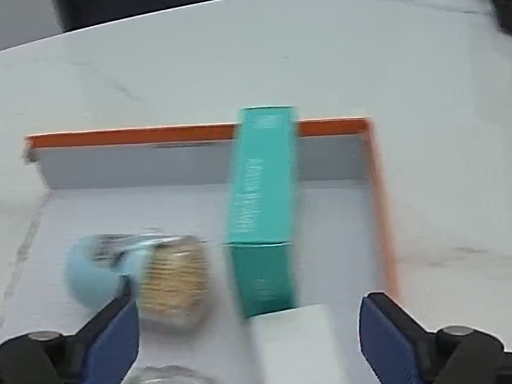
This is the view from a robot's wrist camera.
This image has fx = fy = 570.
[INFO] the teal box observed depth (centimeters): 30.3
[INFO] the teal box longest dimension (centimeters): 11.2
[INFO] the teal box grasp width (centimeters): 3.0
